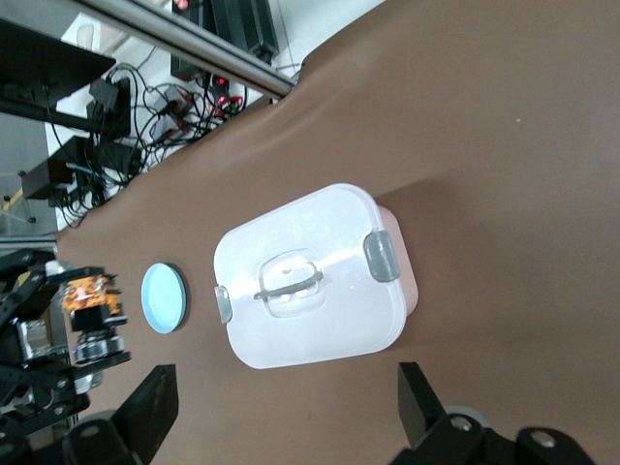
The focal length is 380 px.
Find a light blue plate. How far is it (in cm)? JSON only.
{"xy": [165, 299], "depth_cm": 100.2}
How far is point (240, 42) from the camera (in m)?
0.750
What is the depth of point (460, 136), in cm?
57.6
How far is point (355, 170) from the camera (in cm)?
68.1
